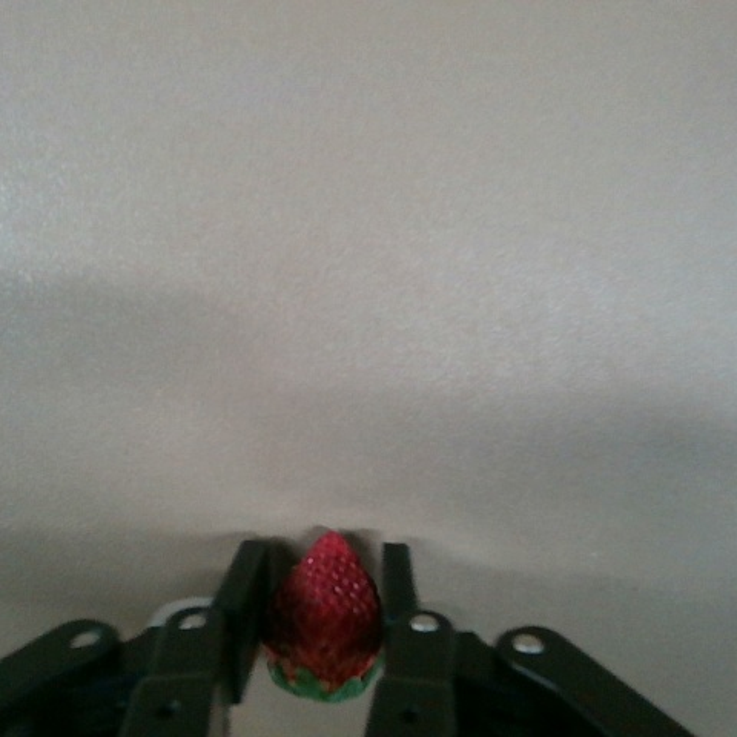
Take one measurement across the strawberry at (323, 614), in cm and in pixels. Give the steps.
Real size ≈ 3.8 cm
Endpoints: (323, 535), (323, 700)
Size in the image = 700 − 535 = 165 px
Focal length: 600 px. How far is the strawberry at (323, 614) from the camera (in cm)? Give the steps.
Depth = focal length × real size / size in the image = 600 × 3.8 / 165 = 13.8 cm
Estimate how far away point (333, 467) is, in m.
0.158
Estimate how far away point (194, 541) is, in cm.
15.4
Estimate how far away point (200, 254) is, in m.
0.150
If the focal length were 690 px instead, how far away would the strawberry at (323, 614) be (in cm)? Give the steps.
Depth = focal length × real size / size in the image = 690 × 3.8 / 165 = 15.9 cm
